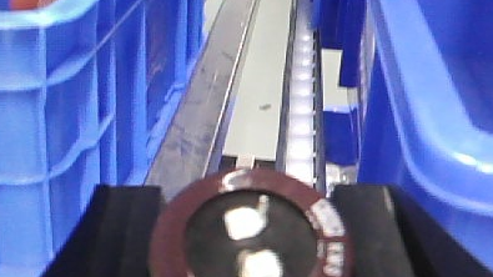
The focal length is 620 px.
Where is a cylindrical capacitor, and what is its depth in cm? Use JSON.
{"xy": [250, 257], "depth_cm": 8.3}
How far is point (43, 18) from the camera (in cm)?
23.7
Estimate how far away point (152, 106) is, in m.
0.442
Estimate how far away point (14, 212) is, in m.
0.275
